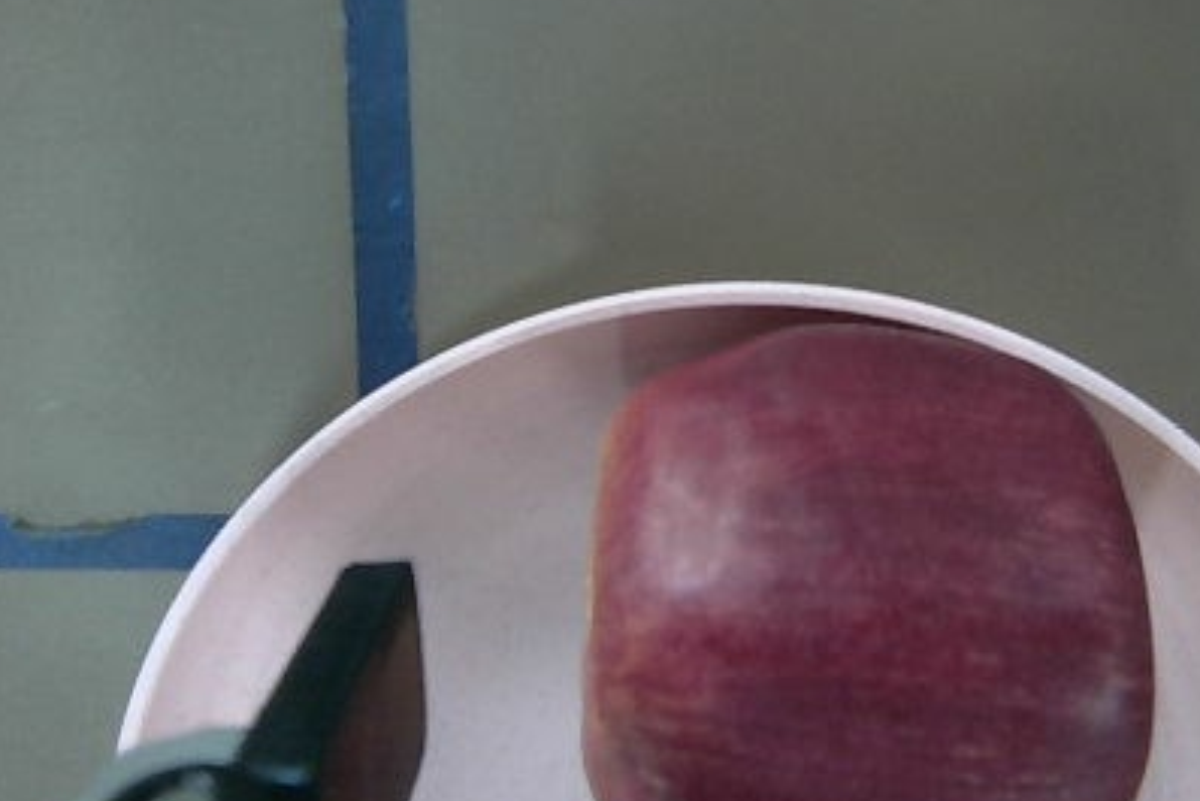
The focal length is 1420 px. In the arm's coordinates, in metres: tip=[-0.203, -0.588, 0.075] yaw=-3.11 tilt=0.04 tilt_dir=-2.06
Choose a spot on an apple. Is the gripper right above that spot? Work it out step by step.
Apple: pixel (869, 615)
Going straight down, the gripper lands at: (833, 603)
Offset right in the picture ~ 0.004 m
Offset up in the picture ~ 0.001 m
Picture right, in the arm's axes = (cos(yaw), sin(yaw)) = (cos(-3.11), sin(-3.11)) = (-1.000, -0.032)
Picture up, in the arm's axes = (-sin(yaw), cos(yaw)) = (0.032, -1.000)
Move = offset right * picture right + offset up * picture up = 0.004 * (-1.000, -0.032) + 0.001 * (0.032, -1.000) = (-0.004, -0.001) m
Target = tip + move = (-0.203, -0.588) + (-0.004, -0.001) = (-0.207, -0.589) m
Distance to move = sqrt((-0.004)**2 + (-0.001)**2) = 0.004 m
Lined up (within 0.02 m)? 0.004 < 0.02, so yes
